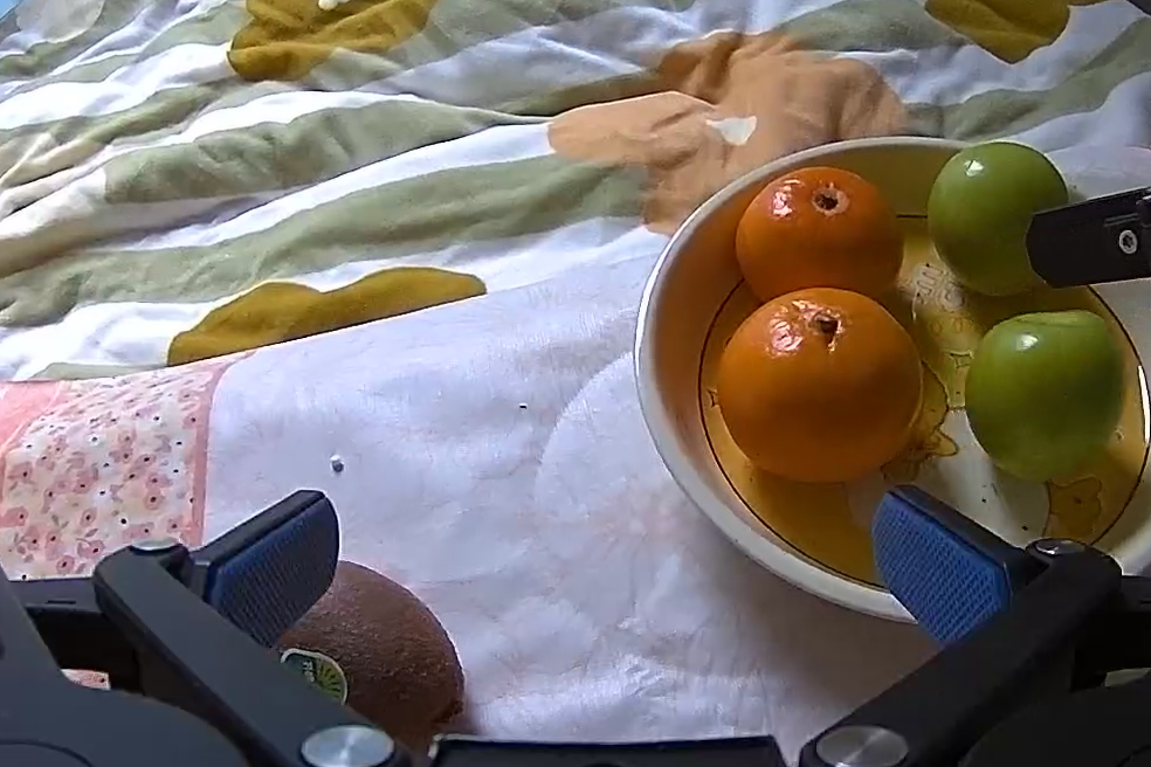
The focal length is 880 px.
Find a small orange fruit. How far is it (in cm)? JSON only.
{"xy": [817, 378], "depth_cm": 24.0}
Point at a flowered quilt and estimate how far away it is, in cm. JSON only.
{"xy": [381, 109], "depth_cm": 75.1}
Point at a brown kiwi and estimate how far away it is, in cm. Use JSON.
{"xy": [387, 642], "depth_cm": 21.8}
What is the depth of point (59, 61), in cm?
95.5
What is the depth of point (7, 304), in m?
0.69
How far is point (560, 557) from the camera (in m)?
0.27
